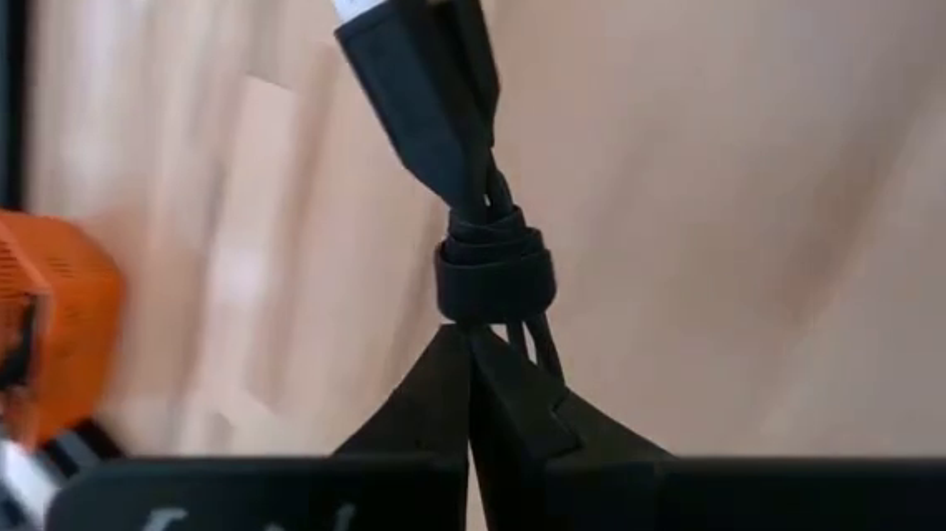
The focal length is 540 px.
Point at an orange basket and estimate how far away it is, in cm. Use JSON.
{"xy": [40, 261], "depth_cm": 34.4}
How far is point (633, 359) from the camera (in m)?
0.20
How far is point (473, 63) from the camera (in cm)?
9.2
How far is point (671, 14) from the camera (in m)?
0.17
